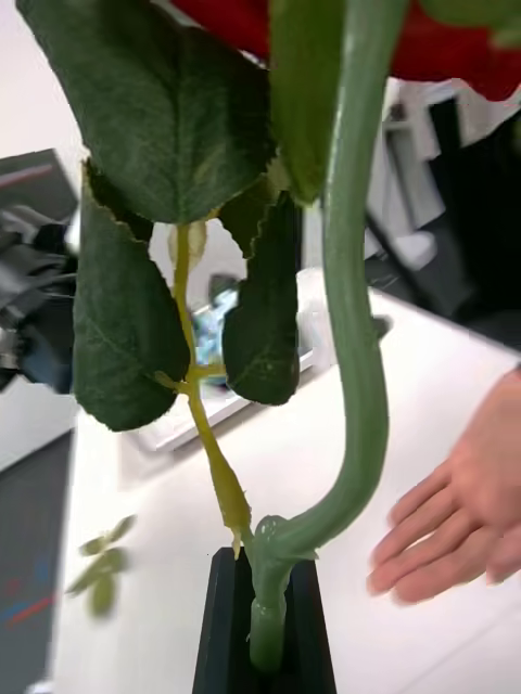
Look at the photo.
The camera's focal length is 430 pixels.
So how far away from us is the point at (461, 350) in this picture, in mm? About 646mm
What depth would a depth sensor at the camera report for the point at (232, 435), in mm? About 732mm
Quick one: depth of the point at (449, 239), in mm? About 2552mm
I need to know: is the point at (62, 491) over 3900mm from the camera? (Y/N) N
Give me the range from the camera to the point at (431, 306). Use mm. About 1260mm
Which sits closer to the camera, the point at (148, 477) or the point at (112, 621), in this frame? The point at (112, 621)
